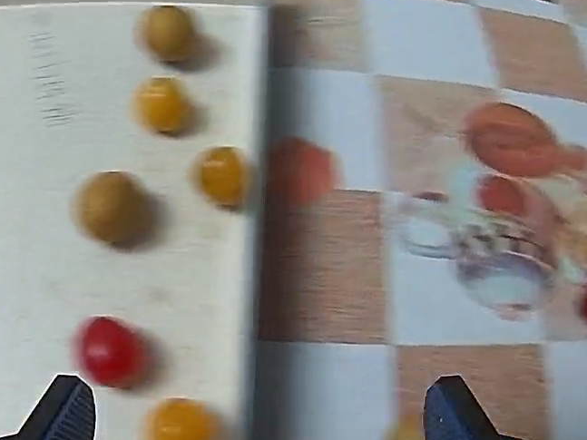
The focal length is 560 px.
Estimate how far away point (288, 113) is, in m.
0.240
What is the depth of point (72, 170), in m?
0.217
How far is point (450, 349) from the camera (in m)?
0.199
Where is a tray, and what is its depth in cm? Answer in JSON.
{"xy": [24, 56], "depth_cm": 24.4}
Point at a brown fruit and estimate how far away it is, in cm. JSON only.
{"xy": [109, 203], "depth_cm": 18.8}
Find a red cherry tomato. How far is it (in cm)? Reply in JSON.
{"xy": [109, 351], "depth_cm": 17.0}
